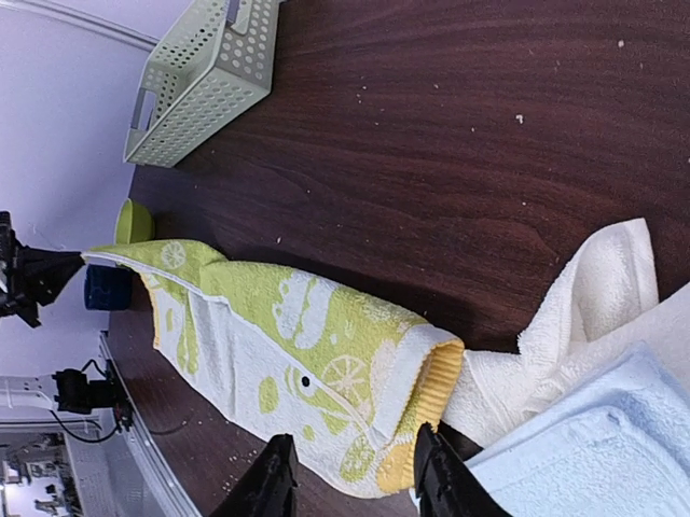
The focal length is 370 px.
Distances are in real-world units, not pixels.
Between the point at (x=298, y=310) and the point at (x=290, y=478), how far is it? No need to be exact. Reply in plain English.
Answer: The estimated distance from the point at (x=298, y=310) to the point at (x=290, y=478) is 8 in.
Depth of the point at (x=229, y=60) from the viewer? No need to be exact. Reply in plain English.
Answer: In camera coordinates, the point at (x=229, y=60) has a depth of 12 in.
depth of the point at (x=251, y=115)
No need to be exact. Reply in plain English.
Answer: Relative to the camera, the point at (x=251, y=115) sits at a depth of 15 in.
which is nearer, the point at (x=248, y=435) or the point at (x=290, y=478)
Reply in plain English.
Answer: Of the point at (x=248, y=435) and the point at (x=290, y=478), the camera is closer to the point at (x=290, y=478).
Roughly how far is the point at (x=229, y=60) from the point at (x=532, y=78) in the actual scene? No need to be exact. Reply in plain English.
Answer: The point at (x=532, y=78) lies at a distance from the point at (x=229, y=60) of about 11 in.
